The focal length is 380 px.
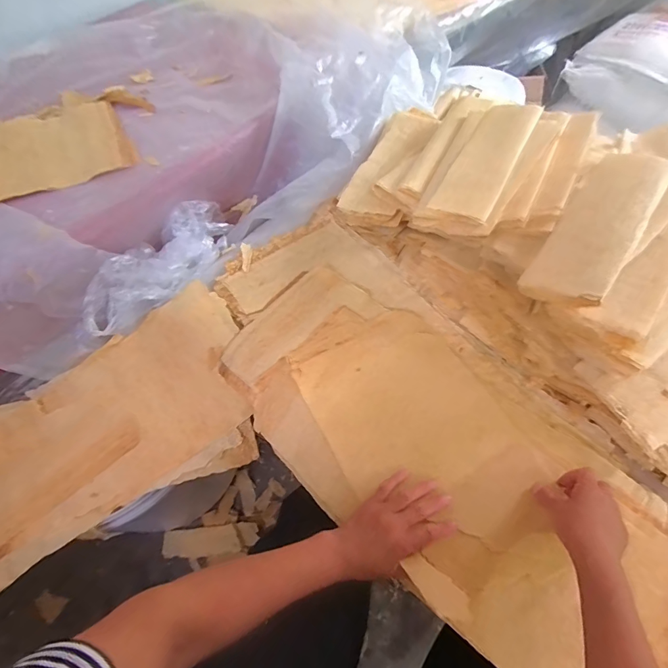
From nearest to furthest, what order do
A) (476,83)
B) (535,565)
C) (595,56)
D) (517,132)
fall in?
1. (535,565)
2. (517,132)
3. (476,83)
4. (595,56)

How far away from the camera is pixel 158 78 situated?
97.5 centimetres

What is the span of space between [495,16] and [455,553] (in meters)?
1.453

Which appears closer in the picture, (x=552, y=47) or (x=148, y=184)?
(x=148, y=184)

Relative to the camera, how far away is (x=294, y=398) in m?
0.632

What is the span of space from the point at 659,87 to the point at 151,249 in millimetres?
1734

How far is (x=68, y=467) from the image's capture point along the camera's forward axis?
2.231ft

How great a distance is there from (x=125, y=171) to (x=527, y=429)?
0.898 m

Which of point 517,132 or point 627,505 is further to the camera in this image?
point 517,132

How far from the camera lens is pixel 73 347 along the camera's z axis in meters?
0.777

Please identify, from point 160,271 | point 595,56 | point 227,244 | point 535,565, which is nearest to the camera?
point 535,565

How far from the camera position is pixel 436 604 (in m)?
0.430

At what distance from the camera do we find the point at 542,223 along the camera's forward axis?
1.805 feet

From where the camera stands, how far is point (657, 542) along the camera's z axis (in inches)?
20.45

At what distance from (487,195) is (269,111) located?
56.1 centimetres

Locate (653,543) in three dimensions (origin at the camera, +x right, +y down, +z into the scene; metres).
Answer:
(0.434, 0.285, 0.520)

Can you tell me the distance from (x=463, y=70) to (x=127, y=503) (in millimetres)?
1554

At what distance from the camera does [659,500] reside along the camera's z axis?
0.547 m

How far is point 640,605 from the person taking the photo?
1.644 ft

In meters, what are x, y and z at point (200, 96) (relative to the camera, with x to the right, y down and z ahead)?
(-0.313, -0.554, 0.893)

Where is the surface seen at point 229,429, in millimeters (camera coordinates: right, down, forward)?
(-191, 174, 700)

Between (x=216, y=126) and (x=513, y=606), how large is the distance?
0.999 meters

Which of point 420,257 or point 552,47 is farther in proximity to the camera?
point 552,47
